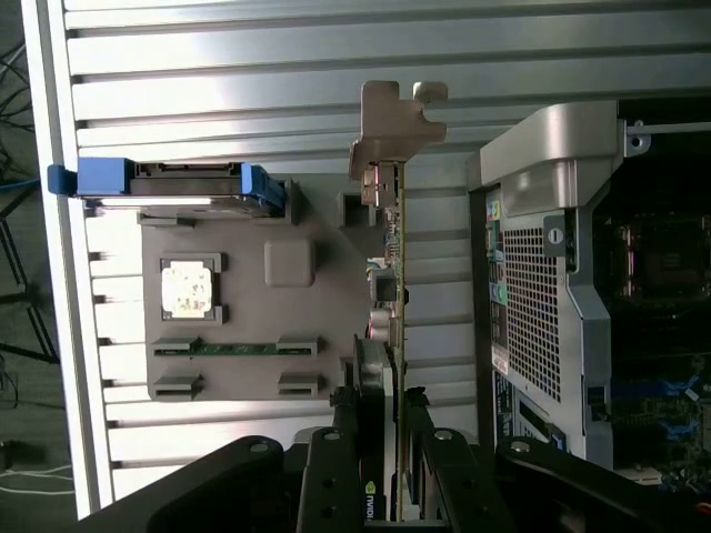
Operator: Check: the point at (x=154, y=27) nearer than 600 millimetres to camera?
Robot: yes
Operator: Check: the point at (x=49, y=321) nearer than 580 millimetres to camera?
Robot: no
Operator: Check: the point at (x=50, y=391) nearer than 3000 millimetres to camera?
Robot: yes
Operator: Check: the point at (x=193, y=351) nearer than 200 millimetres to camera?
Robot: no
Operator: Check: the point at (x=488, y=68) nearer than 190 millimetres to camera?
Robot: no
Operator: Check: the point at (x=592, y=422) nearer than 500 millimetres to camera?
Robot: yes
